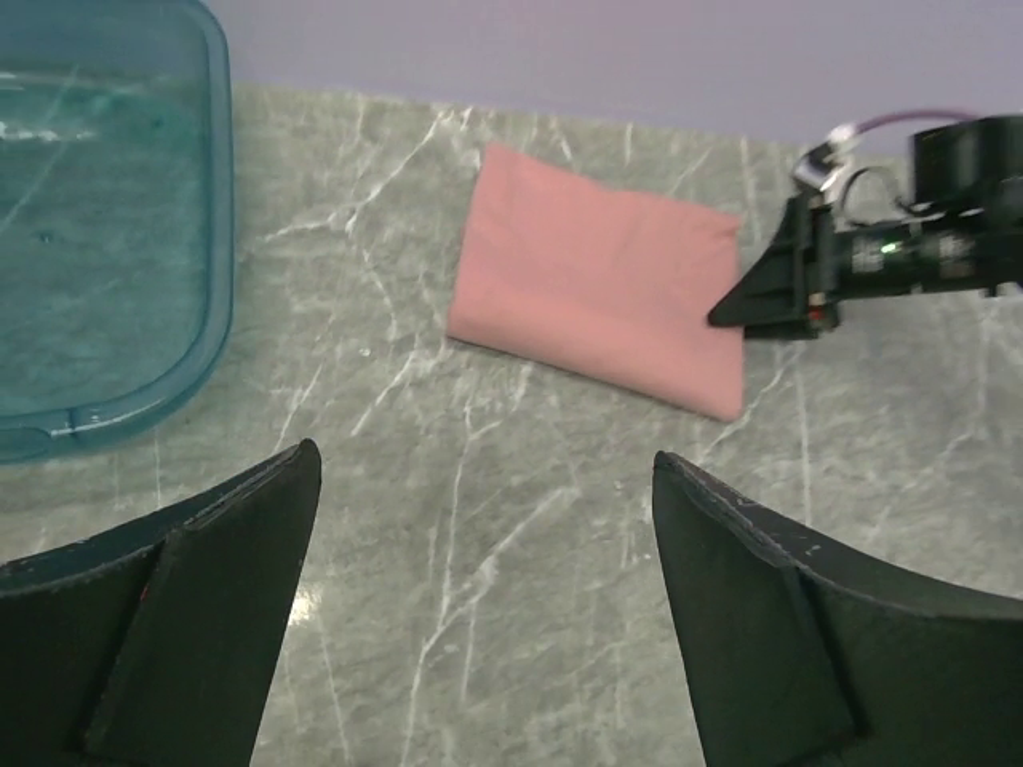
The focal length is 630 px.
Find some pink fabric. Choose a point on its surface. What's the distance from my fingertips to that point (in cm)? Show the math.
Where the fingertips would meet: pixel (484, 462), depth ≈ 14.9 cm
Pink fabric: pixel (595, 280), depth ≈ 52.2 cm
Forward = object depth - fingertip depth = 52.2 - 14.9 = 37.3 cm
Right of the fingertips ≈ 7.8 cm
Down from the fingertips ≈ -10.7 cm
Total distance = √(forward² + right² + down²) = √(37.3² + 7.8² + (-10.7)²) = 39.6 cm
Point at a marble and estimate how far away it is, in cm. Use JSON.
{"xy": [481, 622], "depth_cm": 40.5}
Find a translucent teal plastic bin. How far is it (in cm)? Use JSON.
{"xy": [115, 87], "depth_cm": 50.2}
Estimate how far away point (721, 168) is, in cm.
68.3
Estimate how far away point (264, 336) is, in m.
0.45
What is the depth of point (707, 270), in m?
0.57
